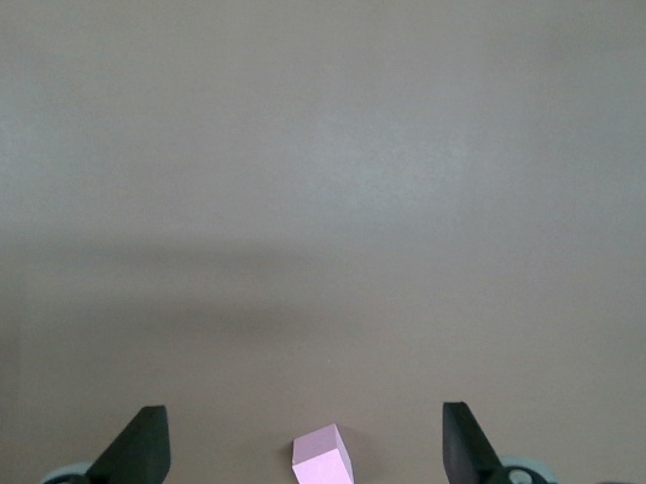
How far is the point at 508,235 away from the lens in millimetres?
613

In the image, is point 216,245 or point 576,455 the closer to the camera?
point 216,245

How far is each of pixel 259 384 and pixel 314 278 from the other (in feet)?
0.53

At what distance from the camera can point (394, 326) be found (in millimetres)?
619

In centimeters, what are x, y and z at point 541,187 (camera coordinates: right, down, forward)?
(29.0, -7.2, 60.8)

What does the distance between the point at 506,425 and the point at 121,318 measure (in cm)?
53.8

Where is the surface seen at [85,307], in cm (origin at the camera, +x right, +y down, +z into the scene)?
(-30.3, 8.3, 60.3)

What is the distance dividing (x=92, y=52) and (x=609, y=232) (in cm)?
70.6

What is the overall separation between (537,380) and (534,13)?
48.9 centimetres

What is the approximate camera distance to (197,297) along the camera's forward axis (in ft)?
1.99

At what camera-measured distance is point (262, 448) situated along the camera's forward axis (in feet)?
2.07

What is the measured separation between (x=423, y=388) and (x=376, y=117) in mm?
365

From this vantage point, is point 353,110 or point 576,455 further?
point 576,455

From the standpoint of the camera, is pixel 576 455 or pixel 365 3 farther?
pixel 576 455

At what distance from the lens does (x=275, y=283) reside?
60.8 cm

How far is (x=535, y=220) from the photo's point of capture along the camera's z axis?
612 mm

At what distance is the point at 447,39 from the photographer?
0.59m

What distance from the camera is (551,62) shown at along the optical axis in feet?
1.95

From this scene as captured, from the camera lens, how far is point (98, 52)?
57.5cm

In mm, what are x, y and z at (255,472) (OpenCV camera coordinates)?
(-91, 312, 634)

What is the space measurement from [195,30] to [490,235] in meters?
0.46
